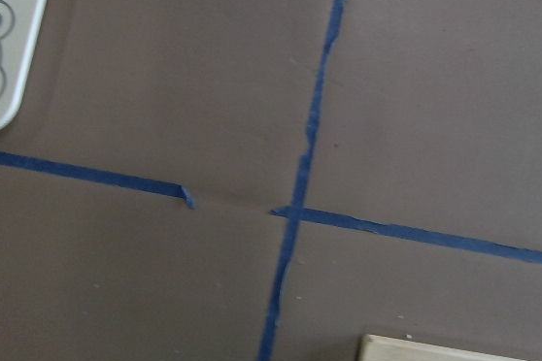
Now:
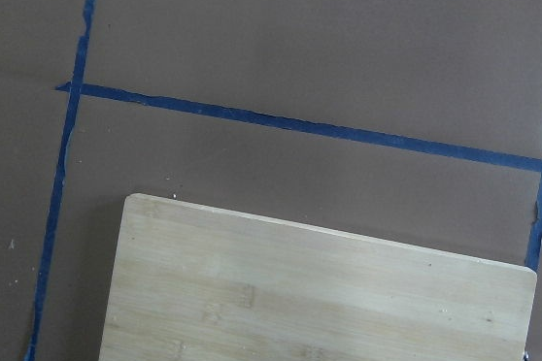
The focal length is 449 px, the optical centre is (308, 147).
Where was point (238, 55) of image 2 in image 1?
[476, 182]
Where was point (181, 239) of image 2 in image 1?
out of view
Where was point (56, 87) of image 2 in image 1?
[272, 212]
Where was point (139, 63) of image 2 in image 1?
[368, 187]
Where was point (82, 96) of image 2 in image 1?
[302, 222]
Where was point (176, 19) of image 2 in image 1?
[409, 141]
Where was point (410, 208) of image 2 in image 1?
out of view
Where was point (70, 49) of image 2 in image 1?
[289, 169]
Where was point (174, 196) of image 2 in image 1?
[408, 337]
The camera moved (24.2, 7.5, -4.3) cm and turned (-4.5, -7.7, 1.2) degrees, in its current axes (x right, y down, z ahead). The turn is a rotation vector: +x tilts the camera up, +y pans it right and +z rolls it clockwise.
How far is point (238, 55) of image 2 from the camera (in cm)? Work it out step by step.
Same point in image 1: (476, 182)
Lens distortion: small
With the camera's turn undone = (476, 182) rotated by (4.5, 7.7, -1.2) degrees = (549, 143)
Shift in x = 549 − 238 = 311 px
Pixels from centre = 549 − 308 = 241 px
Depth = (focal length × move right − pixels from centre × move ahead) ÷ shift = (449 × 24.2 − 241 × (-4.3)) ÷ 311 = (10865.8 − (-1036.3)) ÷ 311 = 11902.1 ÷ 311 = 38.3 cm
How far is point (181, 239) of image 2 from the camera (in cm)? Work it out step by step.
Same point in image 1: out of view, so can't triangulate
Depth by eye ≈ 37.0 cm
